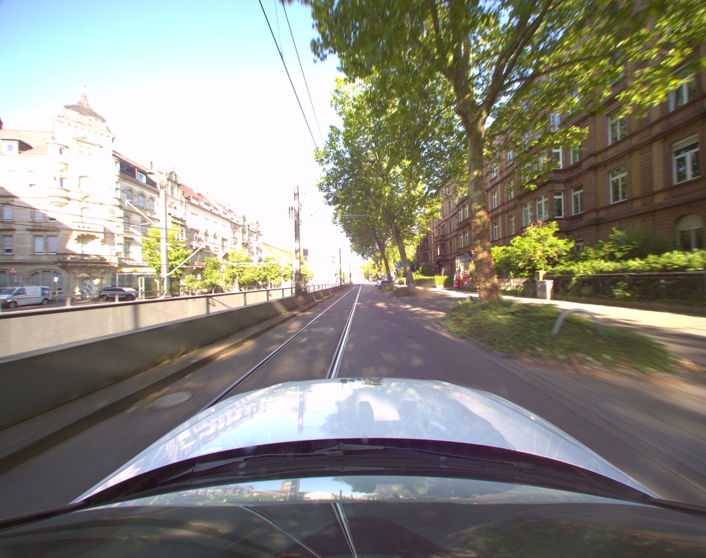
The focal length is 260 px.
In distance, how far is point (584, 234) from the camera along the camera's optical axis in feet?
61.9

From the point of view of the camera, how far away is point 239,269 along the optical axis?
43260mm

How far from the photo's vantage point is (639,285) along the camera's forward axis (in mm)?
9938

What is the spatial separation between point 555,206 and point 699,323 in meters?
16.5

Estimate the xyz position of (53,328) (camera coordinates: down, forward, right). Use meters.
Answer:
(1.88, 9.81, -11.30)

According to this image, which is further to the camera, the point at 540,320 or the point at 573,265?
the point at 573,265

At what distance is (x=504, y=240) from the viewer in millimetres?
29808

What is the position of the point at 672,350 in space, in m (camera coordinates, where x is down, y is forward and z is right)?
(1.30, 4.74, 5.65)

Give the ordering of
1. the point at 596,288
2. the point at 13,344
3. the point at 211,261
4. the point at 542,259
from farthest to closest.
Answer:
the point at 211,261, the point at 542,259, the point at 596,288, the point at 13,344

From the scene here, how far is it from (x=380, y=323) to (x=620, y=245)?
40.5 ft

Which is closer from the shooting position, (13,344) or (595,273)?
(13,344)

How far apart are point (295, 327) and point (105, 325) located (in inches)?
382

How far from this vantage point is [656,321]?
7.31 m

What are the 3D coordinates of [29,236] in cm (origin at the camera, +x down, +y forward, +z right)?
(-431, 2848, -3539)

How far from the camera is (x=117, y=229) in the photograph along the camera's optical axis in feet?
104

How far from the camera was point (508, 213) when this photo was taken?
28.9 metres

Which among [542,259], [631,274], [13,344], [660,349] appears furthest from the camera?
[542,259]

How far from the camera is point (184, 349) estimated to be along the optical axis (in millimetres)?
5202

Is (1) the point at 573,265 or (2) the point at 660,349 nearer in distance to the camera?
(2) the point at 660,349

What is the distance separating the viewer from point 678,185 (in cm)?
1341

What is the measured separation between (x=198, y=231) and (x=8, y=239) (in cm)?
2300

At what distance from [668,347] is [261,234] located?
8363cm

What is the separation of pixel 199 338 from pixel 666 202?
862 inches
